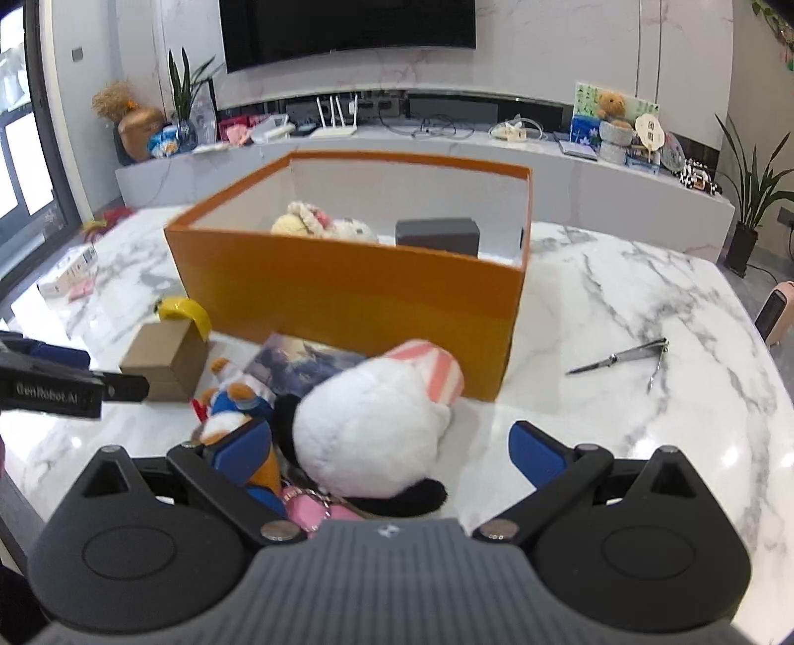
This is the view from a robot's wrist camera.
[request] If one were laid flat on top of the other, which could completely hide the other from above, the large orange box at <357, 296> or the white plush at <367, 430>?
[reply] the large orange box
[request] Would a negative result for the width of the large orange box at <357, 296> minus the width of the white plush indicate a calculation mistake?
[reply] yes
